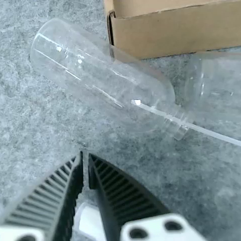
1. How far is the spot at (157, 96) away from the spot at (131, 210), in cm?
7.9cm
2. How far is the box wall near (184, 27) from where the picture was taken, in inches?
5.8in
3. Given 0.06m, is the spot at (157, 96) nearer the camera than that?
no
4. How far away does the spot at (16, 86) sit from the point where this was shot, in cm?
16.5cm
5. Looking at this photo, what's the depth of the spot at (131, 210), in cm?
8.9cm
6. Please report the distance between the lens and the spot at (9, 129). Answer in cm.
15.7cm
